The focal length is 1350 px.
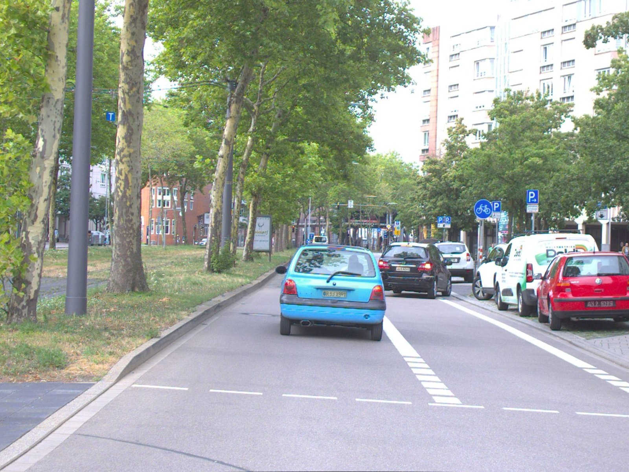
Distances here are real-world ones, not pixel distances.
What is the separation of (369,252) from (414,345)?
1619 mm

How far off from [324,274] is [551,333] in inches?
234

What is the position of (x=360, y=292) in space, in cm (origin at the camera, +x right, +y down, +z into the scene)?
(66, 81, 1935)

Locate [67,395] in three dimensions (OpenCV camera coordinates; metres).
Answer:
(-2.22, 1.43, 12.18)

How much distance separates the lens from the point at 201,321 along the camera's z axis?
20.4 meters

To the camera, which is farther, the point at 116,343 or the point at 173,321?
the point at 173,321

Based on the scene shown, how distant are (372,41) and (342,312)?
1087 inches

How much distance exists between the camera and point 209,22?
45.4 metres

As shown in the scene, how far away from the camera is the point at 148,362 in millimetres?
14397

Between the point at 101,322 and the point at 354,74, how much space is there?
27352 millimetres

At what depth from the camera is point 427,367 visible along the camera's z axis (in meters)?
16.8

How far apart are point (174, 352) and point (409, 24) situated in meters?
29.9

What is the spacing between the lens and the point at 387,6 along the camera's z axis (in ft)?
135

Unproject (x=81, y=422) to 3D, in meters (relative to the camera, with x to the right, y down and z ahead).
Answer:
(-1.82, 1.45, 10.53)

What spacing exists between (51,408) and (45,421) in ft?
2.62

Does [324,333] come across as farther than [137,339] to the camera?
Yes

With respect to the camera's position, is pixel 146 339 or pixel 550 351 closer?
pixel 146 339

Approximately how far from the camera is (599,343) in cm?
2206

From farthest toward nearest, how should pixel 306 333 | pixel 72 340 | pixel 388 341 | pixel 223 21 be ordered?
1. pixel 223 21
2. pixel 306 333
3. pixel 388 341
4. pixel 72 340

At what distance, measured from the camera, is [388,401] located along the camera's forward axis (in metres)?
13.1

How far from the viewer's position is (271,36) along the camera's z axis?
43.6 meters

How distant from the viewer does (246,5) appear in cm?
4023

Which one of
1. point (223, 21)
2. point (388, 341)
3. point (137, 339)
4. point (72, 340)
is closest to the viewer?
point (72, 340)
